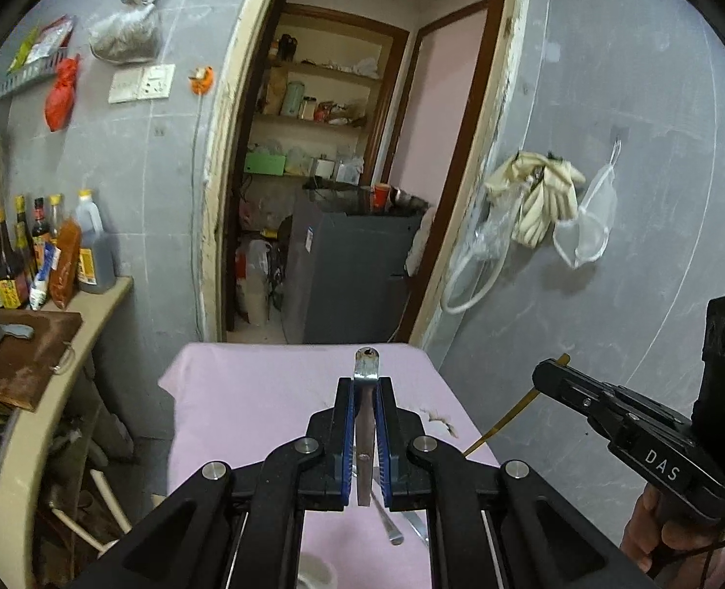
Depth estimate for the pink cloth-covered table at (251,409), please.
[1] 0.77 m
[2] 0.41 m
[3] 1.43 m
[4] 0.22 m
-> 2
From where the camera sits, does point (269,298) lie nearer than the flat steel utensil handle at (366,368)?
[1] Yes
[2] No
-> 2
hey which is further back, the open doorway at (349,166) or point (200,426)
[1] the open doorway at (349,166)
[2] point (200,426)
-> 1
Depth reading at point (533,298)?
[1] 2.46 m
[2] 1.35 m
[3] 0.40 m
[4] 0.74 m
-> 4
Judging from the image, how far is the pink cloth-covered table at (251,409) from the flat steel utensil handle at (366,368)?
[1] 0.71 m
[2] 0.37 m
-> 2
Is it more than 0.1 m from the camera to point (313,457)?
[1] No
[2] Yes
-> 1
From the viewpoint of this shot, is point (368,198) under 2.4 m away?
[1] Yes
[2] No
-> 1
